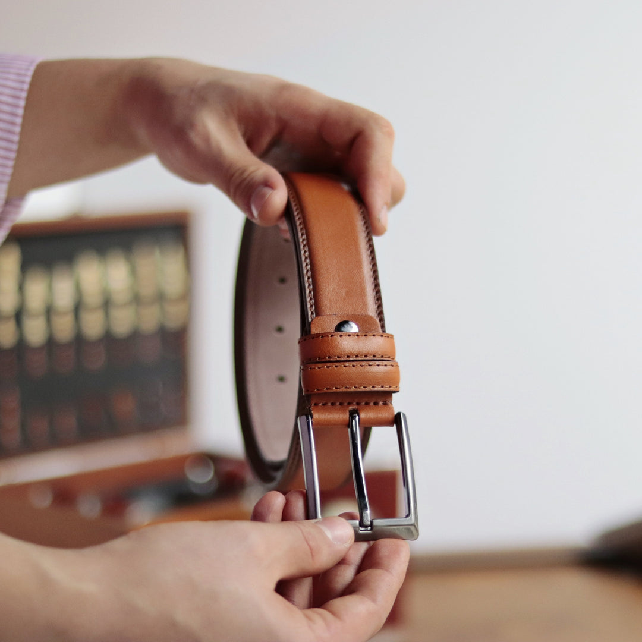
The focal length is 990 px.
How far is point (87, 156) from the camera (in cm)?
50.1
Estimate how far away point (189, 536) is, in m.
0.30
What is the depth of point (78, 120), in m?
0.48
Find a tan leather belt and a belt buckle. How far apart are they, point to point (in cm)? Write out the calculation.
Tan leather belt: pixel (316, 351), depth ≈ 34.9 cm
Belt buckle: pixel (359, 478), depth ≈ 33.5 cm
Difference in the image plane ≈ 4.5 cm
Depth difference = 34.9 - 33.5 = 1.4 cm
Total distance = √(difference in the image plane² + depth difference²) = √(4.5² + 1.4²) = 4.7 cm
